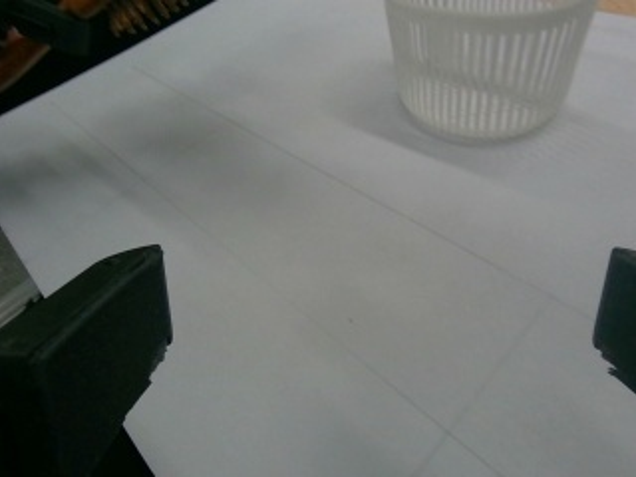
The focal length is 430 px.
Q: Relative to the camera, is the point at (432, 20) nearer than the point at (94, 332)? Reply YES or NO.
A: NO
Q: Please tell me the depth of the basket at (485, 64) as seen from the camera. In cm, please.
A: 25.8
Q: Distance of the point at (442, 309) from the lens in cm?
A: 23.6
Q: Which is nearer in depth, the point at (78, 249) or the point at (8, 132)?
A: point at (78, 249)
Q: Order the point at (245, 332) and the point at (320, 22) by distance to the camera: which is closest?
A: point at (245, 332)
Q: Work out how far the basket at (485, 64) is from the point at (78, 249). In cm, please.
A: 31.5
